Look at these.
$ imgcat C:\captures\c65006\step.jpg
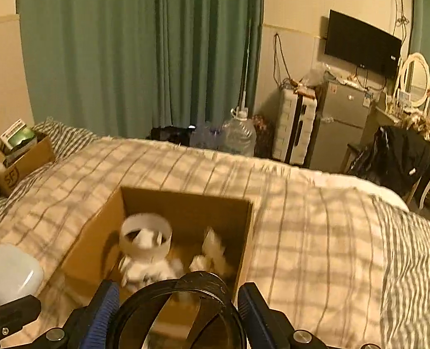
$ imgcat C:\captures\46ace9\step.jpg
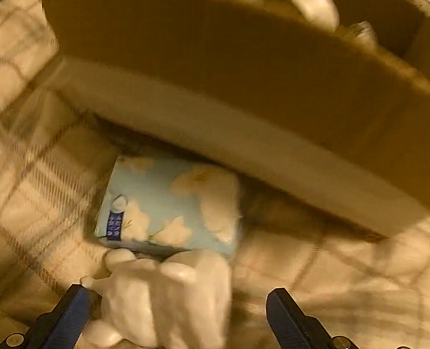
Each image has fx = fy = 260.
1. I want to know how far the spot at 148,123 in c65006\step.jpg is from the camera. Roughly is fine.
roughly 2.4 m
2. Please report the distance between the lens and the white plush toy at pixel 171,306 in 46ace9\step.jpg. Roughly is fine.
roughly 0.1 m
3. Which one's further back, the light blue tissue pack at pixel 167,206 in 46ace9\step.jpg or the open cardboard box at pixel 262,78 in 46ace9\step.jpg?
the light blue tissue pack
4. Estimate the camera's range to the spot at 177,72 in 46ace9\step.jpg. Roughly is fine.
roughly 0.1 m
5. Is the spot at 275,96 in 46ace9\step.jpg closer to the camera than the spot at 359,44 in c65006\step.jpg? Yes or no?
yes
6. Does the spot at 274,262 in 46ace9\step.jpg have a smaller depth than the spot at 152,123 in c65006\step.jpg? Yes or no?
yes
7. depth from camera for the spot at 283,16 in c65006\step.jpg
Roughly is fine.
roughly 1.9 m
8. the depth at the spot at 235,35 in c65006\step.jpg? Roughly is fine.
roughly 2.1 m
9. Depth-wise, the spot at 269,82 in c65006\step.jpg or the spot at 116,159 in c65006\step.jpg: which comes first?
the spot at 116,159 in c65006\step.jpg
